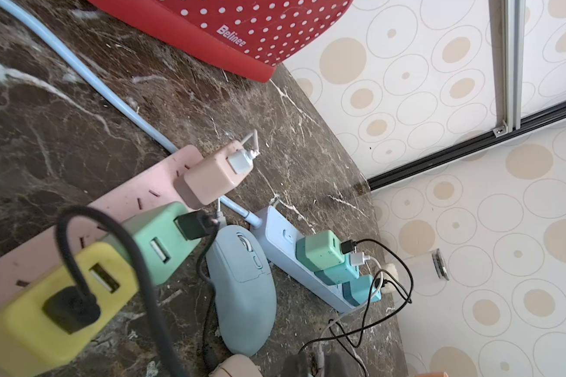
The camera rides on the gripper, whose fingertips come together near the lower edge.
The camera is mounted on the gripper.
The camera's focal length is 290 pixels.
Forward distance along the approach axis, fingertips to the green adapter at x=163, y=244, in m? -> About 0.056 m
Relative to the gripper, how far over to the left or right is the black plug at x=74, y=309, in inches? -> Left 3.0 in
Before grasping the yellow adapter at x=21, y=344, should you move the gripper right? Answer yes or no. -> No
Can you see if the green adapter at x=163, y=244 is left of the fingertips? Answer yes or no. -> Yes
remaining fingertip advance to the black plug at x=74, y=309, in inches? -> About 0.3 in
